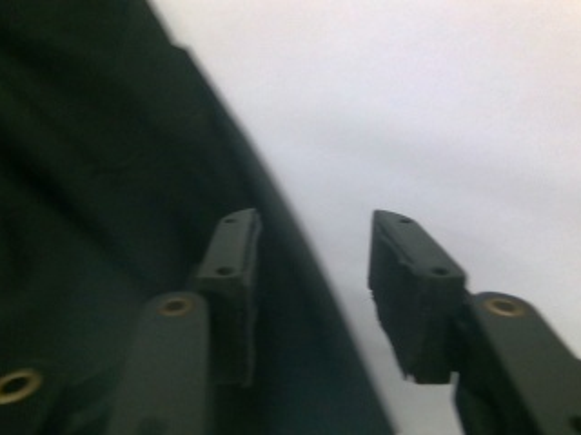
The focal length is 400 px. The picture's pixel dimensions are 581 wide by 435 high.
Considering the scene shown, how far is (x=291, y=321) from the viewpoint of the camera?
139mm

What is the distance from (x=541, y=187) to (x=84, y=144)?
0.192m

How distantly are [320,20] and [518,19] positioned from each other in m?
0.096

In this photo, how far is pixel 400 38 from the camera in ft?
0.621

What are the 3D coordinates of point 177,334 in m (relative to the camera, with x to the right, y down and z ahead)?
(-0.018, 0.019, 0.062)

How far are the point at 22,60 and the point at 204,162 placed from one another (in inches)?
4.21

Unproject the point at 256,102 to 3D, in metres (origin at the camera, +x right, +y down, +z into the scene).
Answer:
(-0.015, -0.052, 0.176)

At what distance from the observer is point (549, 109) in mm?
169

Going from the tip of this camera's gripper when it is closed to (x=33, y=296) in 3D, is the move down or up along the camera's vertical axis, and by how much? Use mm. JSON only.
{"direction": "down", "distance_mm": 25}

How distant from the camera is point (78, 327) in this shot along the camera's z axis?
0.146 metres

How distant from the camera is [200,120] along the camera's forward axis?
17.4 centimetres

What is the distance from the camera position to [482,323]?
0.065 meters

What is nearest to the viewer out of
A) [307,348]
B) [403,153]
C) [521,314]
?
[521,314]

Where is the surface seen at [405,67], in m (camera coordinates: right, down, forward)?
(0.052, -0.068, 0.181)

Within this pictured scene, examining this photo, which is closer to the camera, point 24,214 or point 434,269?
point 434,269

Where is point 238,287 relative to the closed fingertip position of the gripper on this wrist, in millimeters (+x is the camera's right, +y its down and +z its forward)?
(-15, 7, -39)

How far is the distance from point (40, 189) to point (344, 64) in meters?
0.147

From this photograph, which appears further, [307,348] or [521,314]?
[307,348]

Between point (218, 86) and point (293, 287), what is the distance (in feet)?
0.327

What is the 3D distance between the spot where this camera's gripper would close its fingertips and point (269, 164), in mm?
63

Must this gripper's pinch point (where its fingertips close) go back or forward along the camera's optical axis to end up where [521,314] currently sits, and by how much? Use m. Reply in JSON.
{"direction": "back", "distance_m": 0.045}

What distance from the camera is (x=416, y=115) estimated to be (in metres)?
0.170

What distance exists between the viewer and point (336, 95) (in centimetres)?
17.5

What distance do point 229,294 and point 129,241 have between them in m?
0.105

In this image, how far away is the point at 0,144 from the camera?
17.3 cm

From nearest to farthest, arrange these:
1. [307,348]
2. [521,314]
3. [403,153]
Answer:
[521,314], [307,348], [403,153]
